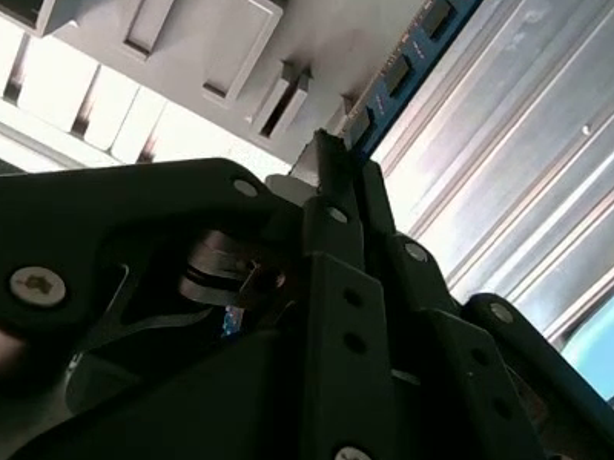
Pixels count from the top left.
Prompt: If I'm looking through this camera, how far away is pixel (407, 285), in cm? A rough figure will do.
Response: 12 centimeters.

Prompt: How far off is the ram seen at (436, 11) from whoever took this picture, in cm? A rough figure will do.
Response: 15 centimeters.

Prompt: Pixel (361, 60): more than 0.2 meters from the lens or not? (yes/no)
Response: Yes.

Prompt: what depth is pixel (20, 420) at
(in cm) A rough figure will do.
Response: 7 centimeters.

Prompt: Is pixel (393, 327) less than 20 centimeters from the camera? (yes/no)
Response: Yes.

